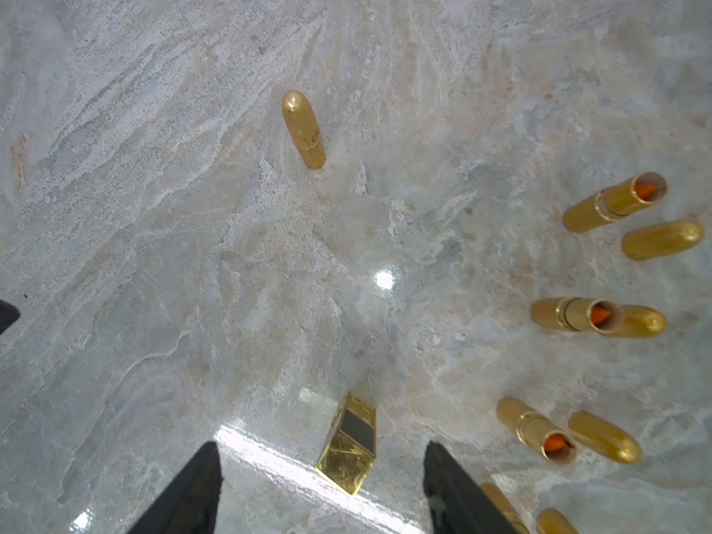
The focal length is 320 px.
How far from the camera would you say the marble tabletop at column 135, row 236 is? (in cm)

About 25.6 centimetres.

How far from the camera would you say the surface at column 33, row 165 is? (in cm)

About 27.0 centimetres.

How far from the camera would you say the surface at column 116, row 181 is? (in cm)

About 26.3 centimetres.

How far from the camera would you say the surface at column 502, row 153 is? (in cm)

About 24.7 centimetres.

How far from the camera would you say the surface at column 532, row 481 is? (in cm)

About 22.0 centimetres.

